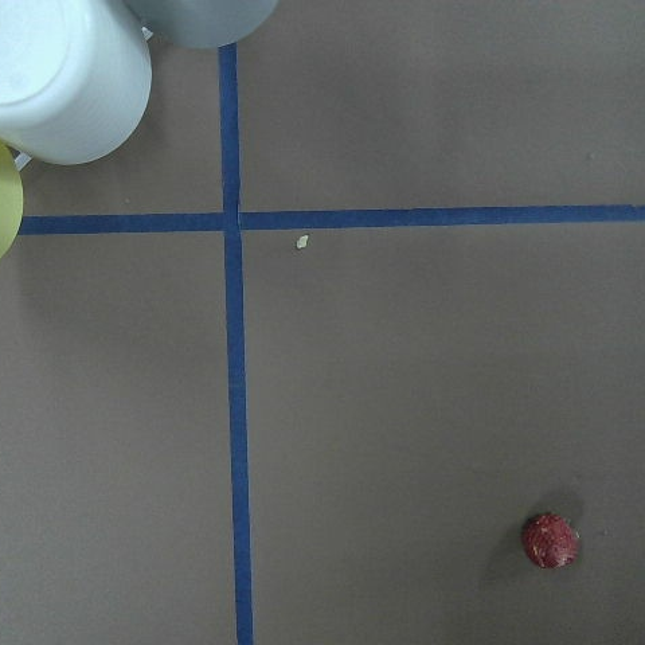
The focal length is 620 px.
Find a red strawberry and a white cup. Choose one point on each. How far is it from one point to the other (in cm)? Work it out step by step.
Red strawberry: pixel (550, 543), depth ≈ 35.3 cm
White cup: pixel (51, 74), depth ≈ 18.5 cm
Gap across the image ≈ 30.0 cm
Depth gap = 35.3 - 18.5 = 16.8 cm
Total distance = sqrt(gap across the image^2 + depth gap^2) = sqrt(30.0^2 + 16.8^2) = 34.4 cm
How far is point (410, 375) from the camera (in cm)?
36.3
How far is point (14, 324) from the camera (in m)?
0.34
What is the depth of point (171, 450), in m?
0.36
